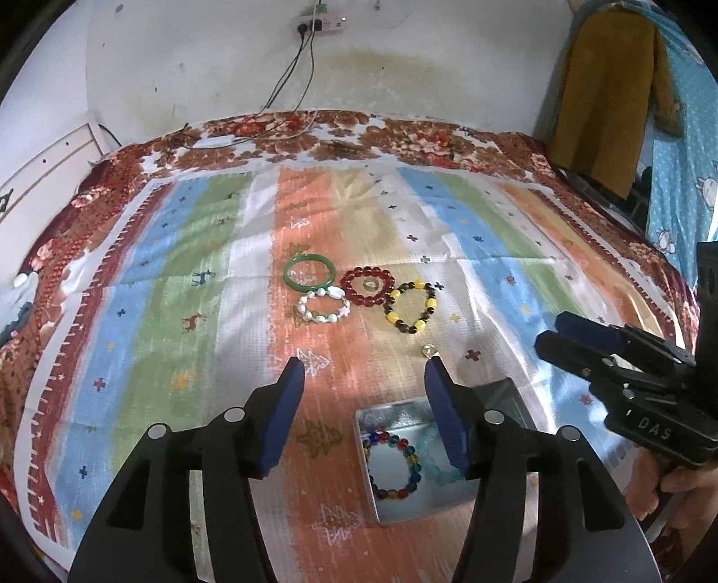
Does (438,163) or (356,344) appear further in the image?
(438,163)

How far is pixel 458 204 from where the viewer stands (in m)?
0.594

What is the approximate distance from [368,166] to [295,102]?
0.475 metres

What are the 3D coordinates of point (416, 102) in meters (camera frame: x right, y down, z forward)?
(0.213, -0.782, 0.902)

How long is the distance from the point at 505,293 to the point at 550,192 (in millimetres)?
773

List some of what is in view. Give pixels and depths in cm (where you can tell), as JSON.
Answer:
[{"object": "pale blue bead bracelet", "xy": [430, 463]}, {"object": "yellow-black bracelet", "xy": [411, 307]}, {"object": "red bracelet", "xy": [367, 285]}, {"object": "power strip", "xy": [325, 20]}, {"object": "white bracelet", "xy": [323, 307]}, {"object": "open metal tin", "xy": [395, 509], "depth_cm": 18.2}]

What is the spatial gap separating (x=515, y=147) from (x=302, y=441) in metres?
1.268

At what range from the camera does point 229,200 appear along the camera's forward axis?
500 millimetres

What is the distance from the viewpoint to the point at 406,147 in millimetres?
822

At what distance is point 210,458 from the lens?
0.185 ft

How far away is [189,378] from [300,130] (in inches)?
33.88

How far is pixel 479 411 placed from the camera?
0.080m

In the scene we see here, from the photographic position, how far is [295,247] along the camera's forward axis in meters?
0.416

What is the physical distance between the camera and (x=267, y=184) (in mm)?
550

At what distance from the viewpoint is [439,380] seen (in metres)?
0.102

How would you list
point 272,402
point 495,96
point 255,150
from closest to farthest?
point 272,402
point 255,150
point 495,96

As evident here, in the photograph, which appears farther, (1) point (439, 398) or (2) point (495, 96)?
(2) point (495, 96)

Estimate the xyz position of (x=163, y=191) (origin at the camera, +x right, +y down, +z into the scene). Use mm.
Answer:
(-511, -267, 527)
